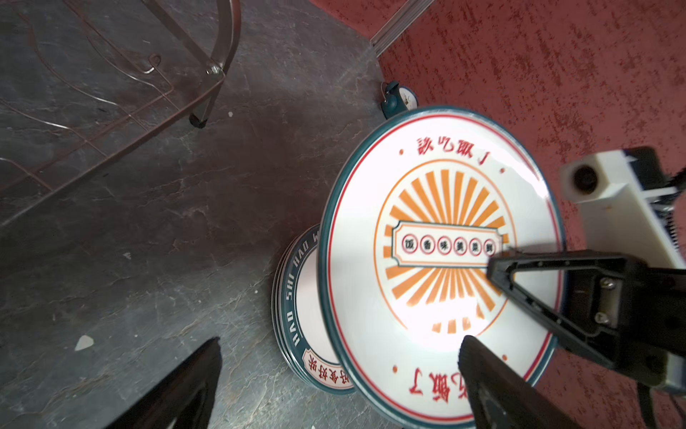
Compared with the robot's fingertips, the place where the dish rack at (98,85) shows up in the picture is higher.
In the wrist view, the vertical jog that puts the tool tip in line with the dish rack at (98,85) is 8.7 centimetres up.
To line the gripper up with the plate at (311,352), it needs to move 2.8 centimetres left.
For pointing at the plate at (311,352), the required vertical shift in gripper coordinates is down.
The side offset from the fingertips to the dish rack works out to 21.3 centimetres left.
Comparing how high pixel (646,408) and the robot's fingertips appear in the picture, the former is lower.
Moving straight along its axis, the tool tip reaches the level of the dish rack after 18.2 centimetres.
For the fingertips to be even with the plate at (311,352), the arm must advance 9.8 centimetres.
